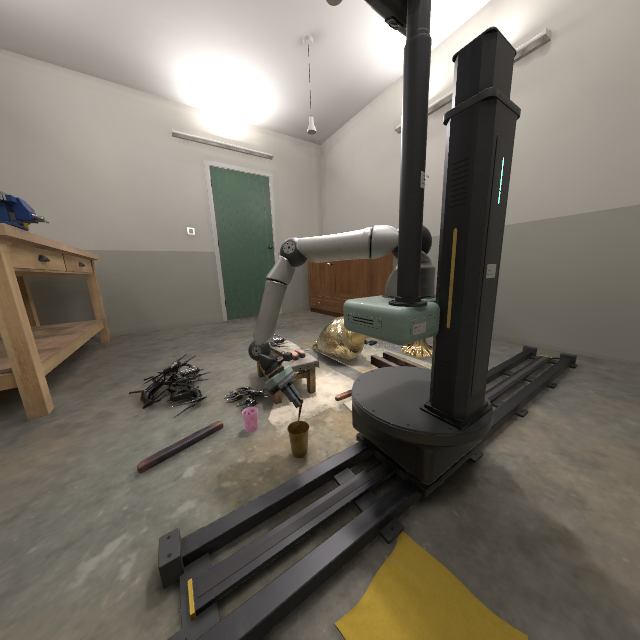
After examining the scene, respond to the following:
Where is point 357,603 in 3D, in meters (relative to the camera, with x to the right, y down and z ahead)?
(0.073, 0.553, 0.458)

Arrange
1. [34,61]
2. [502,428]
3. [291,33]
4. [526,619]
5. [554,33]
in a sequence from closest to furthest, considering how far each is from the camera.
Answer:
[526,619] → [502,428] → [554,33] → [291,33] → [34,61]

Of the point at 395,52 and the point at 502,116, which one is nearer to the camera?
the point at 502,116

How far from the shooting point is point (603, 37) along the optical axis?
138.1 cm

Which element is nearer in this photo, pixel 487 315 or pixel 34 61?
pixel 487 315

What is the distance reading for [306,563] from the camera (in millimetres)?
491

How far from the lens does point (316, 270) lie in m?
3.508

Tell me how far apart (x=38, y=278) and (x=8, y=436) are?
2160 millimetres

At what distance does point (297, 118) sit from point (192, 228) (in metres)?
1.973

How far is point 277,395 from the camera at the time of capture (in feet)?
3.798

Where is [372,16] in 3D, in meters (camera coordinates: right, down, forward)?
(0.416, -2.403, 1.860)

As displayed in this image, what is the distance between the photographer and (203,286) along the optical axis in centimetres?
312.0

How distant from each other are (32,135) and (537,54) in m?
4.181

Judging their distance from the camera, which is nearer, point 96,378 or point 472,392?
point 472,392

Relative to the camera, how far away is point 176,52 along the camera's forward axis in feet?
6.883

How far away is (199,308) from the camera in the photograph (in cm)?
313.3

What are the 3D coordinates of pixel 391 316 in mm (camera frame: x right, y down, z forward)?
(163, -8, 537)

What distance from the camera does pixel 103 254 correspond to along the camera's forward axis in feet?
8.349

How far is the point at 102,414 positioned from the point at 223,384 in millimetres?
549

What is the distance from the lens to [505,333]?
6.543ft

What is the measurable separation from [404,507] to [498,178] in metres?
0.822

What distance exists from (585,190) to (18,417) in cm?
345.3

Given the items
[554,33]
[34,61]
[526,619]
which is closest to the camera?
[526,619]
